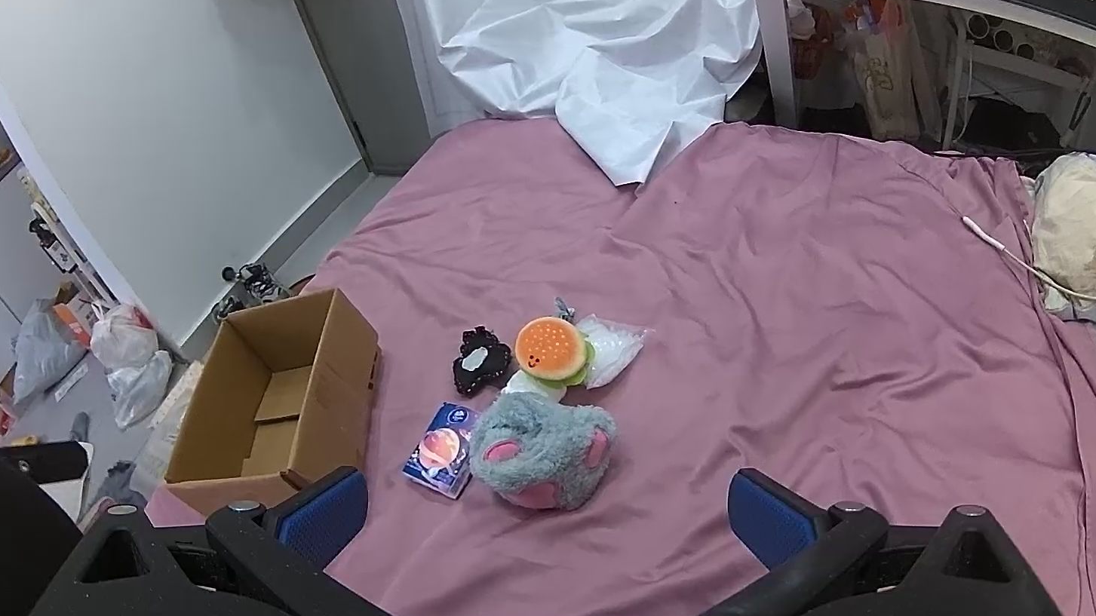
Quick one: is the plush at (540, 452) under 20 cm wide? Yes
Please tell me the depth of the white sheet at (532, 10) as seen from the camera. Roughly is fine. 87 cm
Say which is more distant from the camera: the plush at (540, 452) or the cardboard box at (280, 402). The cardboard box
